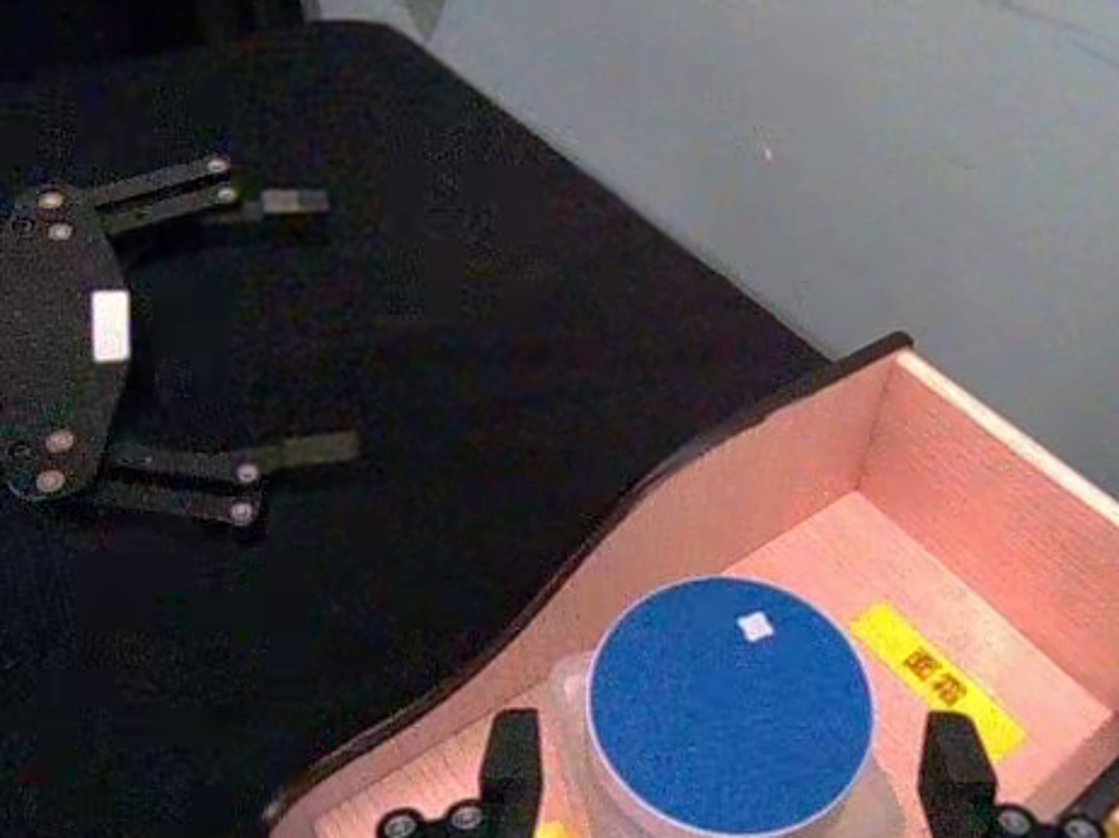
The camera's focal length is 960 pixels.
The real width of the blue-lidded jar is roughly 49 millimeters.
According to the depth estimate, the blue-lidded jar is 165 millimeters from the camera.
